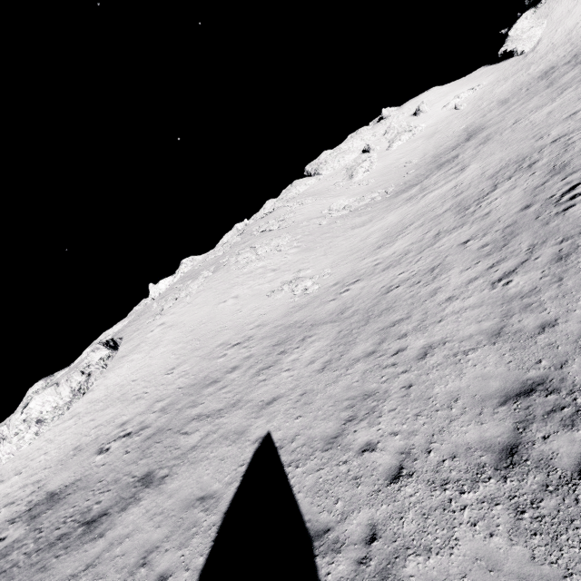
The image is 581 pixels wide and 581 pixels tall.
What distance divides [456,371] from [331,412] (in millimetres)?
3902

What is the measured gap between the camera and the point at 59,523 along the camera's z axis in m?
11.3

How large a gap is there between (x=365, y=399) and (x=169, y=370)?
1616 cm

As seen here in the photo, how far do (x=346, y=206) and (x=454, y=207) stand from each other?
19091 mm

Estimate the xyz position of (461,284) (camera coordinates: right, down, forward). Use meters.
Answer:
(7.09, -0.24, 12.03)

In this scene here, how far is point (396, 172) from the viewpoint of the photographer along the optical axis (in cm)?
4997

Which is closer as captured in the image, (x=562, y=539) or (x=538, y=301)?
(x=562, y=539)

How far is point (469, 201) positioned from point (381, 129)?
69.5 m

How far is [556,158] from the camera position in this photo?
1748cm

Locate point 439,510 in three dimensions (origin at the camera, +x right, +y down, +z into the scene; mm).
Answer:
(2745, 4047, 5340)

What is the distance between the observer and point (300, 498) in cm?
710

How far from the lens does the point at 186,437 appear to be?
1252 centimetres

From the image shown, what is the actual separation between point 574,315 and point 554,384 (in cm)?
258

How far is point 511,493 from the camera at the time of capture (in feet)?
16.5

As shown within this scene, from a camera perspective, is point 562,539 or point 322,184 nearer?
point 562,539

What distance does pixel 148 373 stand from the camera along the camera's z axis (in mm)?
22125

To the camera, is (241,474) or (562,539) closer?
(562,539)

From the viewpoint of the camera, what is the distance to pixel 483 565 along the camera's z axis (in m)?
4.40

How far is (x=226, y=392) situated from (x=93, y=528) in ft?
21.5

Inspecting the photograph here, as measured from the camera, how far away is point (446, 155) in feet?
134

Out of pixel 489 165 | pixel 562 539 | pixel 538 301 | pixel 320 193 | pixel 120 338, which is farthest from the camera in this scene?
pixel 320 193

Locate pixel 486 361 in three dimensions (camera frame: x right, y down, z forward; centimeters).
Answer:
(533, 194, 791)

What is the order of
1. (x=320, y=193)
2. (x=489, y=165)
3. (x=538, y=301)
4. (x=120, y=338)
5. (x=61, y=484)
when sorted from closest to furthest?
(x=538, y=301) < (x=61, y=484) < (x=489, y=165) < (x=120, y=338) < (x=320, y=193)
